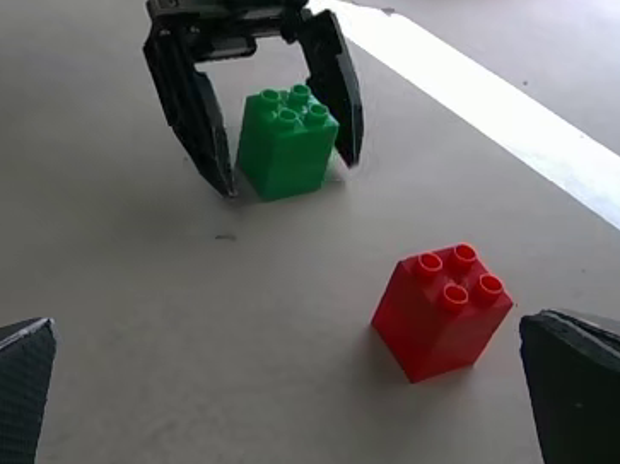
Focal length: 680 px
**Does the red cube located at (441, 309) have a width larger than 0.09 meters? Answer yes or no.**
No.

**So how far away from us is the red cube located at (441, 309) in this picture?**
About 22.5 centimeters.

